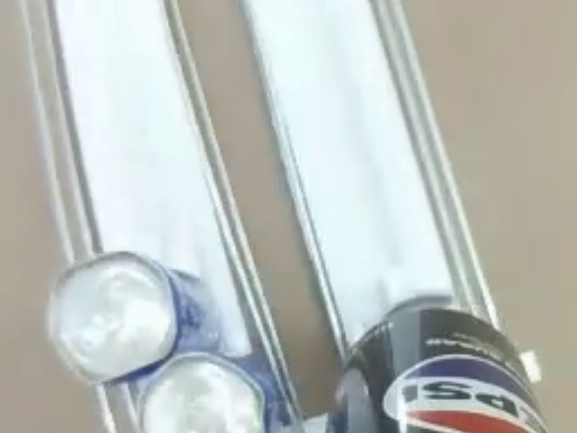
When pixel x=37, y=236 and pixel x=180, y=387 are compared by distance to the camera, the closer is pixel x=180, y=387.
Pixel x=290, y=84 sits 46.5 centimetres from the camera.
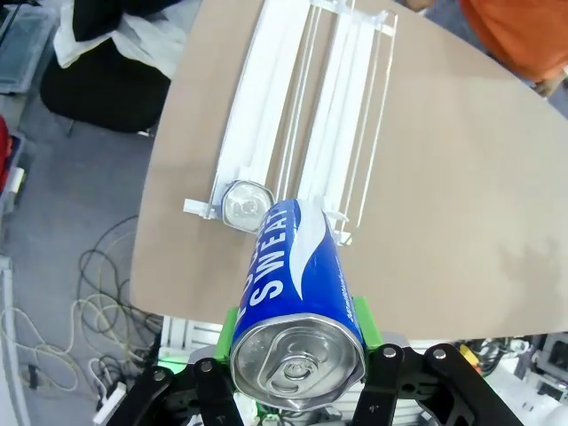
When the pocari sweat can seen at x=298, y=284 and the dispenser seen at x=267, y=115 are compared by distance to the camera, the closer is the pocari sweat can.
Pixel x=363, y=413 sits 7.7 centimetres from the camera.
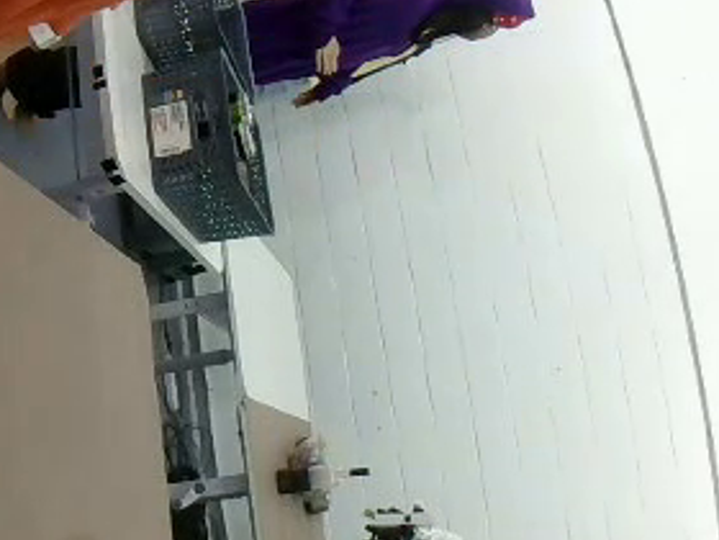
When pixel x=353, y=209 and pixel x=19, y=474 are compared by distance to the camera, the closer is pixel x=19, y=474.
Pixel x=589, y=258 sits 392.6 centimetres from the camera.
